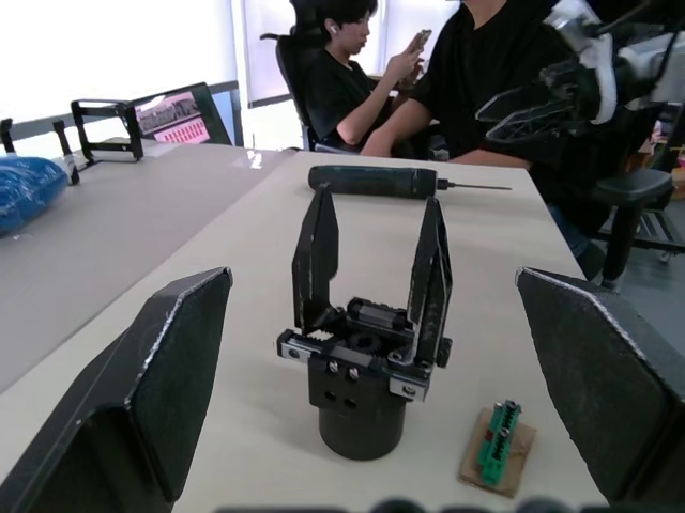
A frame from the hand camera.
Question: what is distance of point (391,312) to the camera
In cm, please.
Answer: around 22.3cm

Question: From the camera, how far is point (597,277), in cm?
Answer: around 96.4cm

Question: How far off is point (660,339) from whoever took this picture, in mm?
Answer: around 65mm

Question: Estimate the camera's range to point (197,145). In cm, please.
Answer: around 81.8cm

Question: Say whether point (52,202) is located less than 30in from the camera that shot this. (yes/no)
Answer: yes

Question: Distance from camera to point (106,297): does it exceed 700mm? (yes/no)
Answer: no

